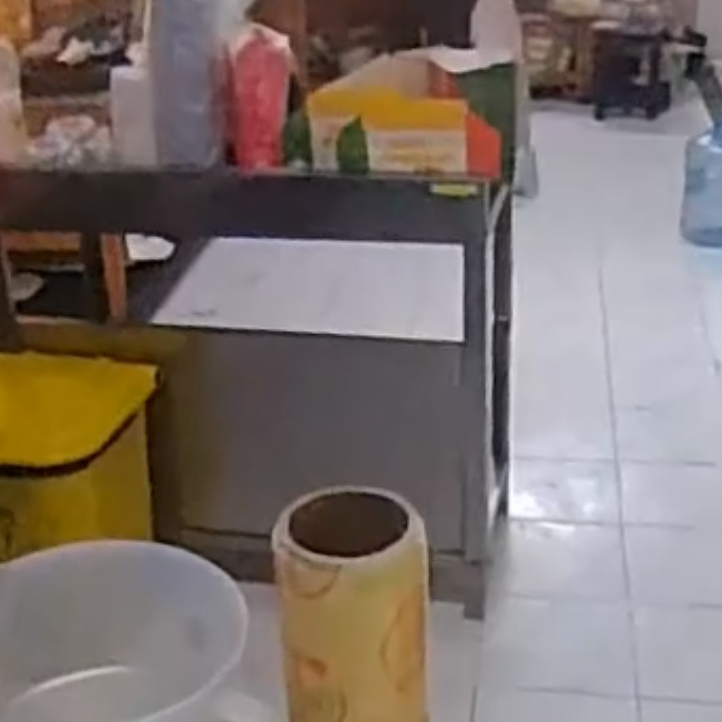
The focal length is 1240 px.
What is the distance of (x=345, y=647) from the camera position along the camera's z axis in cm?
75.2

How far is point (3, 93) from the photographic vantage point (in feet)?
7.137

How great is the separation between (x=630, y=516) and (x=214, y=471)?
3.128 feet

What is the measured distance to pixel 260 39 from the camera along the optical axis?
2207mm

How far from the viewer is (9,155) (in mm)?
2126

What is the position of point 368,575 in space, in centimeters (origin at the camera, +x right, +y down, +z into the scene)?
(0.4, 12.7, 73.6)

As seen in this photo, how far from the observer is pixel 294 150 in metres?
2.308

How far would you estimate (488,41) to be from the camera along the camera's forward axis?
7.288ft

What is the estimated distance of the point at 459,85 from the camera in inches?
87.30

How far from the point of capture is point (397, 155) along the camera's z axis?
6.719 ft

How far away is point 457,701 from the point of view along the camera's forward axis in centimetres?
226.4

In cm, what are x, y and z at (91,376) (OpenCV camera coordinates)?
(-48.0, 2.8, 217.6)

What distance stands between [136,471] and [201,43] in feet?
2.492

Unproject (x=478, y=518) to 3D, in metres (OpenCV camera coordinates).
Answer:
(0.210, 0.285, 2.257)
